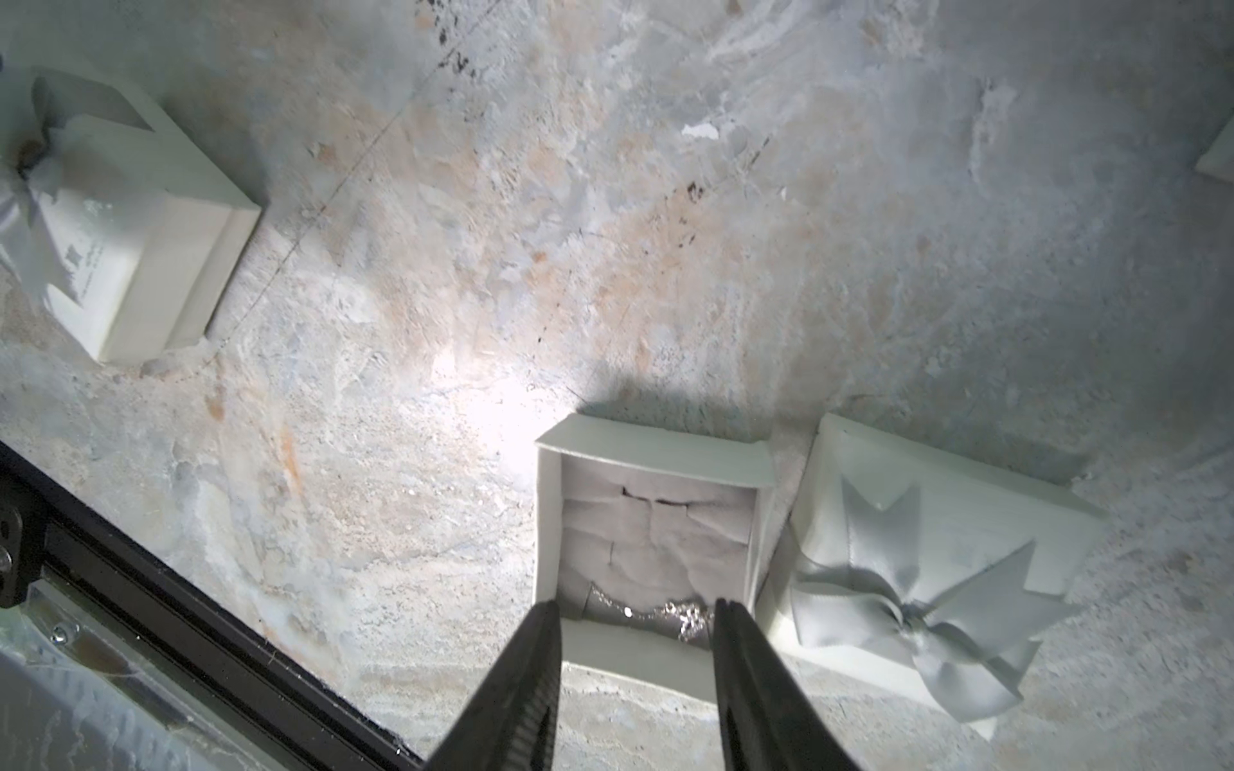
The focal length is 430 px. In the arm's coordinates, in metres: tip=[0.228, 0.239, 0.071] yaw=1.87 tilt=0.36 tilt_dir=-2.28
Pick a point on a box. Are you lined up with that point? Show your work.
Box: at (987, 509)
Going straight down, the gripper lands at: (664, 506)
Offset right in the picture ~ 0.092 m
Offset up in the picture ~ 0.013 m
Picture right, in the arm's axes = (cos(yaw), sin(yaw)) = (cos(1.87), sin(1.87)) = (-0.295, 0.956)
Picture up, in the arm's axes = (-sin(yaw), cos(yaw)) = (-0.956, -0.295)
Move = offset right * picture right + offset up * picture up = 0.092 * (-0.295, 0.956) + 0.013 * (-0.956, -0.295) = (-0.040, 0.084) m
Target = tip + move = (0.228, 0.239) + (-0.040, 0.084) = (0.188, 0.323) m
Distance to move = sqrt((-0.040)**2 + 0.084**2) = 0.093 m
Lined up (within 0.02 m)? 0.093 >= 0.02, so no
